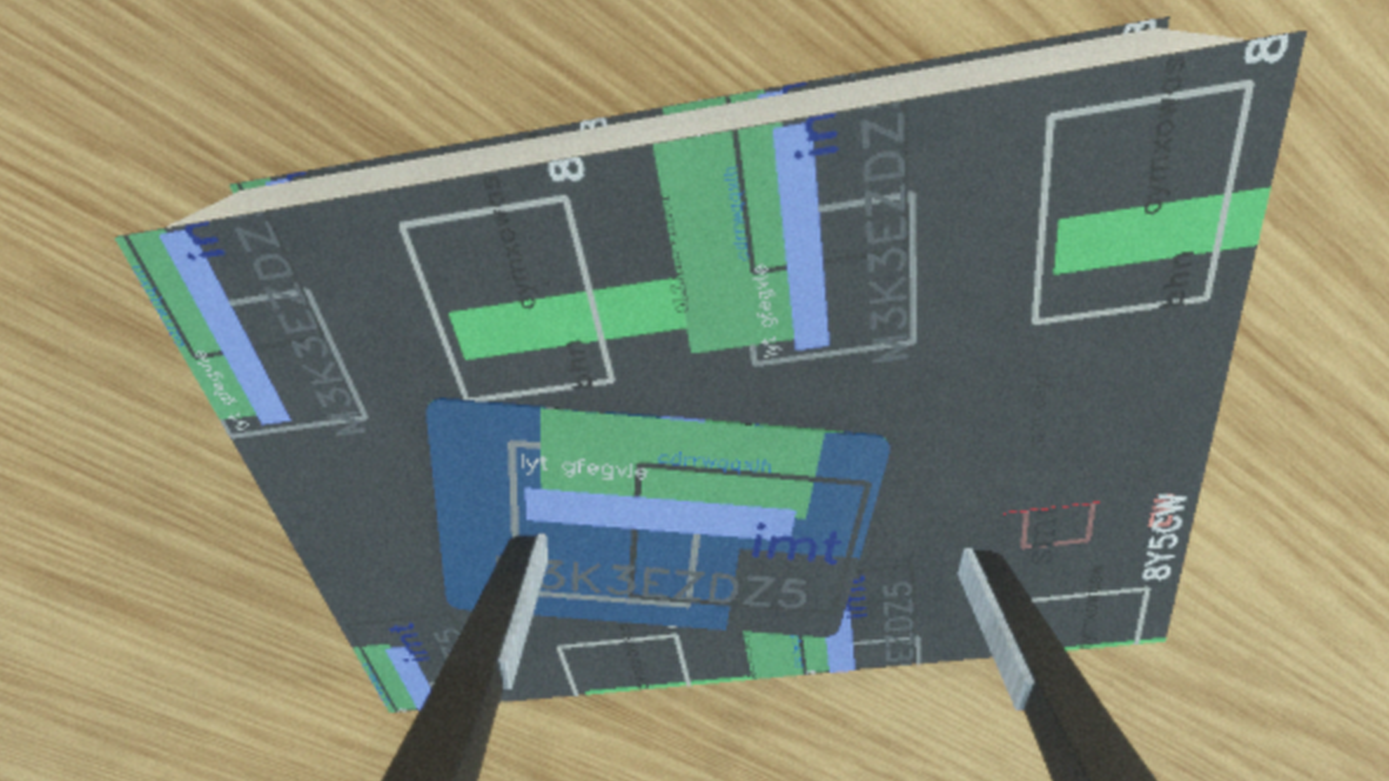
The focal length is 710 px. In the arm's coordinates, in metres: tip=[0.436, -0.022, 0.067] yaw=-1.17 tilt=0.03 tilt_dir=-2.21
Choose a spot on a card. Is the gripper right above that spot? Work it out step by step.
Card: pixel (656, 514)
Where the gripper would land: (745, 475)
Gap right in the image: about -0.017 m
Gap up in the image: about -0.010 m
Image right, in the arm's axes = (cos(yaw), sin(yaw)) = (cos(-1.17), sin(-1.17)) = (0.390, -0.921)
Image up, in the arm's axes = (-sin(yaw), cos(yaw)) = (0.921, 0.390)
Move = gap right * image right + gap up * image up = -0.017 * (0.390, -0.921) + (-0.010) * (0.921, 0.390) = (-0.016, 0.012) m
Target = tip + move = (0.436, -0.022) + (-0.016, 0.012) = (0.420, -0.010) m
Distance to move = sqrt((-0.016)^2 + 0.012^2) = 0.02000 m
Lined up (within 0.02 m)? 0.02000 >= 0.02, so no
